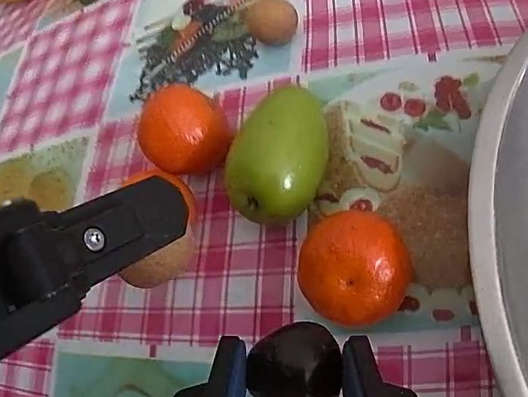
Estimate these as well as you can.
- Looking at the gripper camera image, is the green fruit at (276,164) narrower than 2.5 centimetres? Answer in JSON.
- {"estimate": false}
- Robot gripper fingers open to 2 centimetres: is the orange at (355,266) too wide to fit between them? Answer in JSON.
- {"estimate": true}
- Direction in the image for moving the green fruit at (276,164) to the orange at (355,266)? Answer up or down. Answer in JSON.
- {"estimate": "down"}
